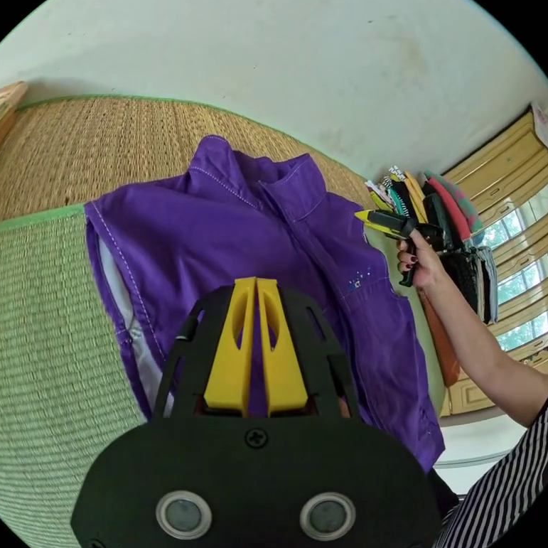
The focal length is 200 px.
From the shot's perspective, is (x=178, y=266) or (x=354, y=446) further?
(x=178, y=266)

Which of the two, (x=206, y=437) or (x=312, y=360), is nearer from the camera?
(x=206, y=437)

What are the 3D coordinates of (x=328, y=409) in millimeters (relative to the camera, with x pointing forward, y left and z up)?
(58, -20, -46)

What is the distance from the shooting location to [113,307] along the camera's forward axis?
15.6 cm

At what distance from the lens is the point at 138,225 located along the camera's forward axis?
0.19 meters

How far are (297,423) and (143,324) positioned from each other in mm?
176

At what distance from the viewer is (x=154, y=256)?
0.605 feet

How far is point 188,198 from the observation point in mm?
228

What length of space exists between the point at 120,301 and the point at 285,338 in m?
0.17

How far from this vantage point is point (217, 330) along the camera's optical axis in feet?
0.28

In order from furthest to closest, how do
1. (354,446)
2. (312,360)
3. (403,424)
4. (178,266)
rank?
(403,424) → (178,266) → (312,360) → (354,446)

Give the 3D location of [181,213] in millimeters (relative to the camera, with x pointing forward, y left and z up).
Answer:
(221, 110, 74)

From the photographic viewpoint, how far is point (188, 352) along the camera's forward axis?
74mm

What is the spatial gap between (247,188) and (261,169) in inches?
4.61

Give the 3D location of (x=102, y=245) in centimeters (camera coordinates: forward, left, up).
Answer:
(16.4, 18.0, 3.4)

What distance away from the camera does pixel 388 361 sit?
395 millimetres

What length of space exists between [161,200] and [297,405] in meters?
0.24

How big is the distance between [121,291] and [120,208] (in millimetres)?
94

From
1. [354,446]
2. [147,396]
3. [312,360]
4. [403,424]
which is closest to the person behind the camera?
[354,446]

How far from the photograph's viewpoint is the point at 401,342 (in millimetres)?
458

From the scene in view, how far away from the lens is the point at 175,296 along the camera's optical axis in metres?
0.18

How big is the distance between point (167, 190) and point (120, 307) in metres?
0.15

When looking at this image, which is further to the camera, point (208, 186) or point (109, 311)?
point (208, 186)
